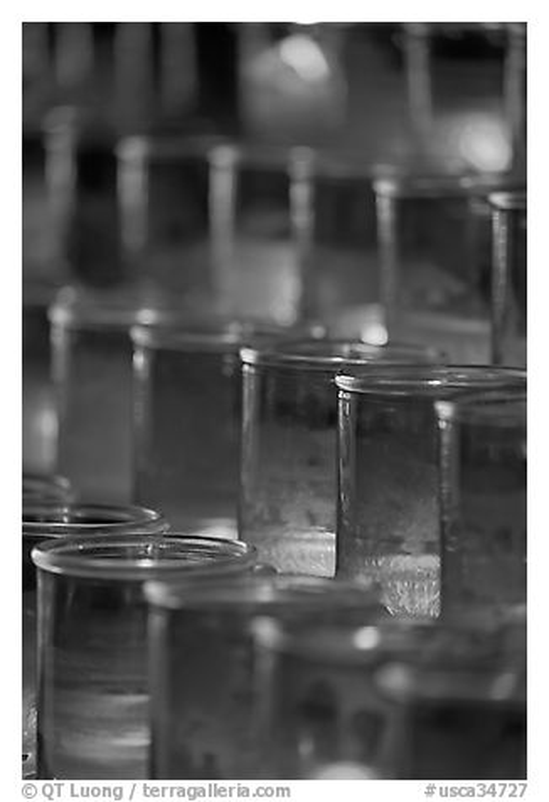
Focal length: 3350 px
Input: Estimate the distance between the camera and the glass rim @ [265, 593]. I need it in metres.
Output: 0.876 metres
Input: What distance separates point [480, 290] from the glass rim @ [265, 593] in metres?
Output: 0.363 metres
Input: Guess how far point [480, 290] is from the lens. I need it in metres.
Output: 1.218 metres
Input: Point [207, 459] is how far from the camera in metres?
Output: 1.179 metres
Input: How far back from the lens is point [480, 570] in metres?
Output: 0.927 metres
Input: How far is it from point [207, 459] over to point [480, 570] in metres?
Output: 0.266 metres
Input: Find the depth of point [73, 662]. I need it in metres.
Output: 0.935 metres
